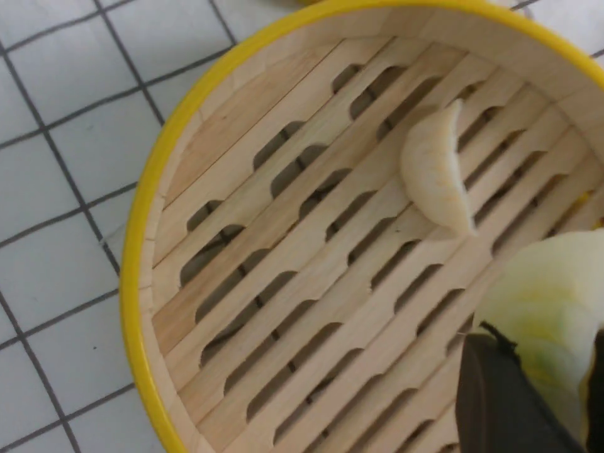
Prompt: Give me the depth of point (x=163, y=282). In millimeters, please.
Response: The camera is 246 mm from point (x=163, y=282).

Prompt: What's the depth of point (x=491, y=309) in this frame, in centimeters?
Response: It's roughly 11.7 cm from the lens.

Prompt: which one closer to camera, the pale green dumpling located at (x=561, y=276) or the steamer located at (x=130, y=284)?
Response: The pale green dumpling, I think.

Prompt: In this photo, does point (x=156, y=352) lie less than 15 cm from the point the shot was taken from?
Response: Nope

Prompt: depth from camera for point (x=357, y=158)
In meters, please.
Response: Depth: 0.270 m.

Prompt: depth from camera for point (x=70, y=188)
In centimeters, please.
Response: Roughly 26.7 cm.

